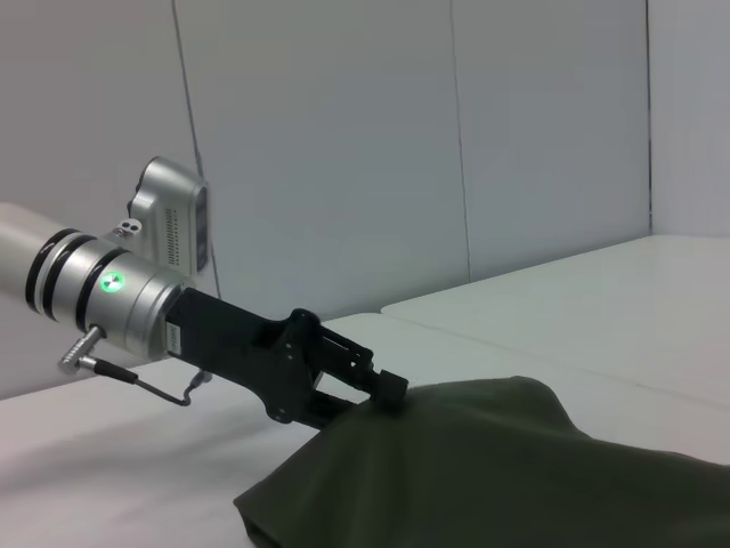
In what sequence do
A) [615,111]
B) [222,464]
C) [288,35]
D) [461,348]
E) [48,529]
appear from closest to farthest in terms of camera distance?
[48,529] < [222,464] < [461,348] < [288,35] < [615,111]

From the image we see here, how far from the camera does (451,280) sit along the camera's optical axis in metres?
1.03

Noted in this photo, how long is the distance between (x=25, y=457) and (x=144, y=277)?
228 millimetres

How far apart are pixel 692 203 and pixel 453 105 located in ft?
1.52

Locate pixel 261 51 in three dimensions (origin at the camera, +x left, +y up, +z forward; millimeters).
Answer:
(131, 265, 825)

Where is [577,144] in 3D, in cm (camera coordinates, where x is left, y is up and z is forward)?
(-33.0, 21.0, 111.5)

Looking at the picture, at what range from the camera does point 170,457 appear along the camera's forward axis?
539mm

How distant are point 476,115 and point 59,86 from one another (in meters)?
0.55

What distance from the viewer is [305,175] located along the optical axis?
0.88 meters

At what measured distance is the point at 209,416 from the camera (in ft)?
2.02

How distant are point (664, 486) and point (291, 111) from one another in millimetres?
624

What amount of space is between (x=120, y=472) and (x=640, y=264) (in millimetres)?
787

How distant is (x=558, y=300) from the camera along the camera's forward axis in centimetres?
87.3

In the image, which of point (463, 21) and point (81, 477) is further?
point (463, 21)

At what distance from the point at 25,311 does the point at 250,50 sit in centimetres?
38.3

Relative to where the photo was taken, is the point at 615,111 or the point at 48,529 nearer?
the point at 48,529

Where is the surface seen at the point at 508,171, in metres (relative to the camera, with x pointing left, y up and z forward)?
(-0.207, 0.157, 1.053)

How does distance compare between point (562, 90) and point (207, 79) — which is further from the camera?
point (562, 90)

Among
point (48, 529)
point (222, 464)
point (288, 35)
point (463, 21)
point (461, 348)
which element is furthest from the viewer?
point (463, 21)

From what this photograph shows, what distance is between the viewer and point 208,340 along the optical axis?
0.45 metres

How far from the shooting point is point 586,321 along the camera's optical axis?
2.538ft

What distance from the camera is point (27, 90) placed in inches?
27.68

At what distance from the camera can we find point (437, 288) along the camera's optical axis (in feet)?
3.34
